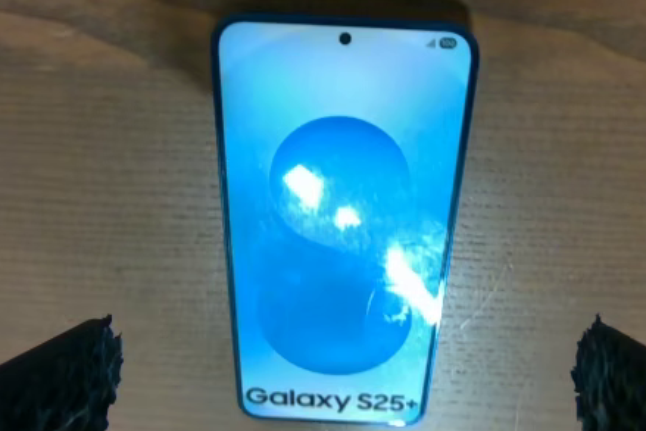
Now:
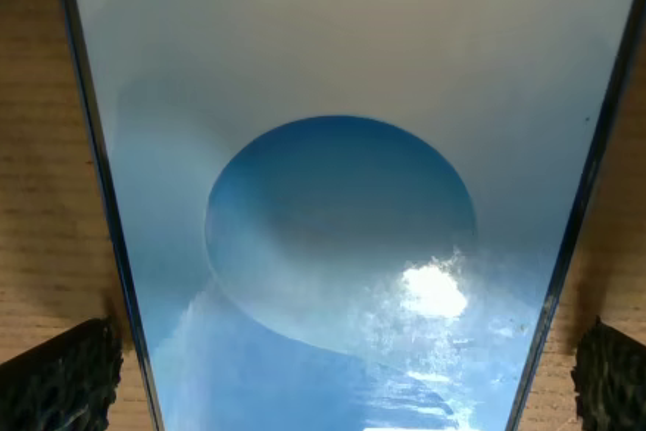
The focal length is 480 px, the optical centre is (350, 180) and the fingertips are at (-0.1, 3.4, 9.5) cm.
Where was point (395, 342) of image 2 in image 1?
[369, 242]
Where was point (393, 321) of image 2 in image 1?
[368, 229]
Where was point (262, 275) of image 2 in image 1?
[298, 200]
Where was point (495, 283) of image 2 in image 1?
[421, 207]
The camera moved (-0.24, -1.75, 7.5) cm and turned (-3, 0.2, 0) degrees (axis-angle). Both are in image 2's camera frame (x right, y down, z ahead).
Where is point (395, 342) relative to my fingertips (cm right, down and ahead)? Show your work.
Match in image 1: (369, 242)
Lens distortion: small
With the camera's turn undone = (369, 242) rotated by (3, -0.2, 0) degrees = (367, 217)
Disparity in y = 217 - 342 = -125 px
Pixels from centre = 217 - 180 = 37 px
Depth = (focal length × move down - pixels from centre × move ahead) / disparity = (480 × (-1.75) - 37 × 7.5) / (-125) = (-840 - 277.5) / (-125) = -1117.5 / (-125) = 8.9 cm
Right of the camera = (x - centre x) × depth / focal length = (395 - 350) × 8.9 / 480 = 0.8 cm
Down from the camera = (y - centre y) × depth / focal length = (342 - 180) × 8.9 / 480 = 3.0 cm
Offset = (right, down, depth) - fingertips = (0.8, 3.0, 8.9) - (-0.1, 3.4, 9.5) = (0.9, -0.4, -0.6) cm
Between the fingers? yes
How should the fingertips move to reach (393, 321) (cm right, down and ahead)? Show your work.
Match in image 1: (368, 229)
Lens distortion: small
With the camera's turn undone = (368, 229) rotated by (3, -0.2, 0) degrees = (366, 204)
Disparity in y = 204 - 321 = -117 px
Pixels from centre = 204 - 180 = 24 px
Depth = (focal length × move down - pixels from centre × move ahead) / disparity = (480 × (-1.75) - 24 × 7.5) / (-117) = (-840 - 180) / (-117) = -1020 / (-117) = 8.7 cm
Right of the camera = (x - centre x) × depth / focal length = (393 - 350) × 8.7 / 480 = 0.8 cm
Down from the camera = (y - centre y) × depth / focal length = (321 - 180) × 8.7 / 480 = 2.6 cm
Offset = (right, down, depth) - fingertips = (0.8, 2.6, 8.7) - (-0.1, 3.4, 9.5) = (0.9, -0.8, -0.8) cm
Between the fingers? maybe
